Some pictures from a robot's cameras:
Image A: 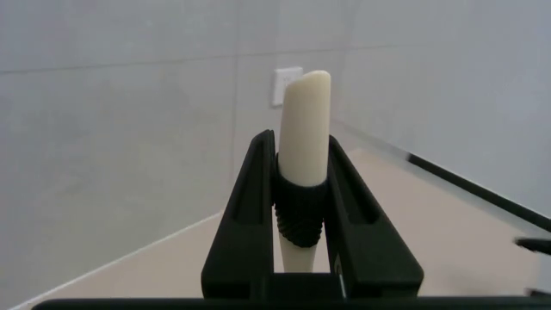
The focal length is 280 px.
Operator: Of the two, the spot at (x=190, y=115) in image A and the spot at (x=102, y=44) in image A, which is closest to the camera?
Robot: The spot at (x=102, y=44) in image A, by the look of it.
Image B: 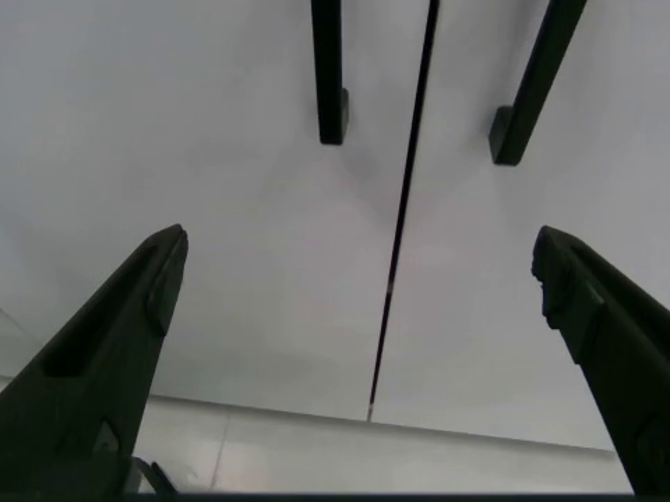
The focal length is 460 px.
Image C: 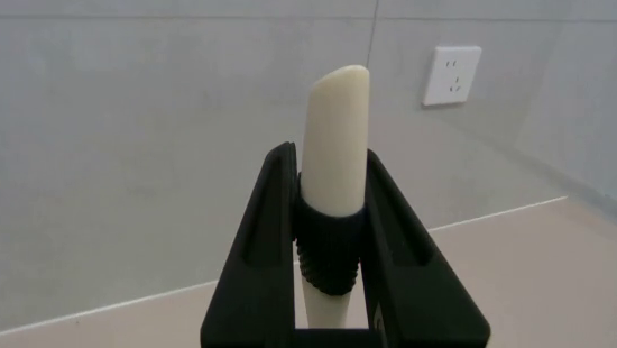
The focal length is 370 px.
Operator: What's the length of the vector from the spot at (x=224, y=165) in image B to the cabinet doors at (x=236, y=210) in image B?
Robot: The distance is about 37 mm.
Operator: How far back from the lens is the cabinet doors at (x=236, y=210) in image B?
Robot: Roughly 281 mm.
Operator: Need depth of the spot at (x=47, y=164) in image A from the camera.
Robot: The depth is 401 mm.
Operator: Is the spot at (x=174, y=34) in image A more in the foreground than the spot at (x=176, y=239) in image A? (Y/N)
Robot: Y
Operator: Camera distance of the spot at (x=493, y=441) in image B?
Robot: I'd say 622 mm.
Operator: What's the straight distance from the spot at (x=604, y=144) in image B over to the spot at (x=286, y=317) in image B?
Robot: I get 260 mm.
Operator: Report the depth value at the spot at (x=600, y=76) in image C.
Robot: 699 mm, roughly.
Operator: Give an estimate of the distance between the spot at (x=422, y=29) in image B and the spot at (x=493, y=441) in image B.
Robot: Just about 590 mm.
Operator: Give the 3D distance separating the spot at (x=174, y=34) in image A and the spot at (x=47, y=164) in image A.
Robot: Approximately 267 mm.
